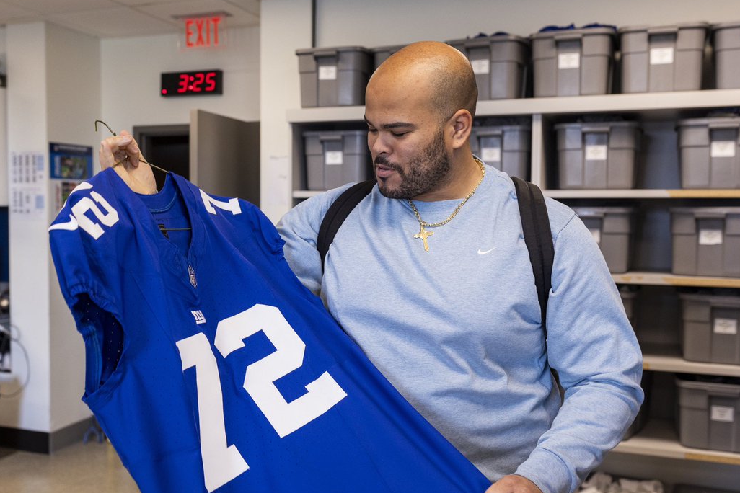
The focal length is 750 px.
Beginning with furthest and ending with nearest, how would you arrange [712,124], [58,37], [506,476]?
[58,37]
[712,124]
[506,476]

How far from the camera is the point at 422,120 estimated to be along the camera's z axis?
1470mm

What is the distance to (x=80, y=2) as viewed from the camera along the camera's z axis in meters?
4.30

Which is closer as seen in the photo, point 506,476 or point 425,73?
point 506,476

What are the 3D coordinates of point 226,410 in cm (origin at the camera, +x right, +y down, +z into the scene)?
(-26, 29, 134)

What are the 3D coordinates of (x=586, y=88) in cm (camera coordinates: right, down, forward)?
(90, -65, 314)

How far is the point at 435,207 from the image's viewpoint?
61.0 inches

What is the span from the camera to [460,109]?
1527 millimetres

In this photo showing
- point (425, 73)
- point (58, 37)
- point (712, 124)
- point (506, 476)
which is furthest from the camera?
point (58, 37)

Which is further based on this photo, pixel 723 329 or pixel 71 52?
pixel 71 52

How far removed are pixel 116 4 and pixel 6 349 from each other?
95.0 inches

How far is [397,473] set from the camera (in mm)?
1347

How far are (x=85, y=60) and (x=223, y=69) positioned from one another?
1.01 metres

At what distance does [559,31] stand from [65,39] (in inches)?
133

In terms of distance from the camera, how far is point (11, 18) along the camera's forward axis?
15.5 ft

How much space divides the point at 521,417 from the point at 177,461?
2.20 ft

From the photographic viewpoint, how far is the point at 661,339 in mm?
3528

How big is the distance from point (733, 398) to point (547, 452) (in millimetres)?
2108

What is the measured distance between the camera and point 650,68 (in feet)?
10.1

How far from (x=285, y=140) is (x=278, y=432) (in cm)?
280

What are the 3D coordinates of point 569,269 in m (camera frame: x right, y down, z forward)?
(0.37, 0.04, 1.41)

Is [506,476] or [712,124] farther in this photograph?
[712,124]

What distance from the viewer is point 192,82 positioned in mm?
5065
